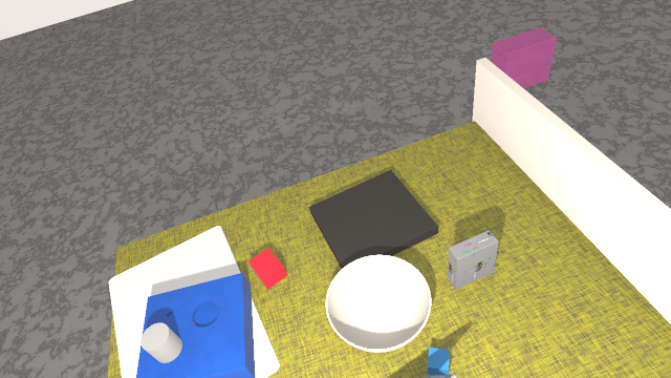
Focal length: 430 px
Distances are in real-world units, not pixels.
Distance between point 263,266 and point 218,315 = 11.7 cm
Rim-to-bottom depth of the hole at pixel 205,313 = 0.9 cm
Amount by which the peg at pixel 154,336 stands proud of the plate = 4.7 cm
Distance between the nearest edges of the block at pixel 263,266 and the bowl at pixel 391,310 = 11.1 cm
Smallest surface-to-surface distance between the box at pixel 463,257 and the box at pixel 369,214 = 8.6 cm
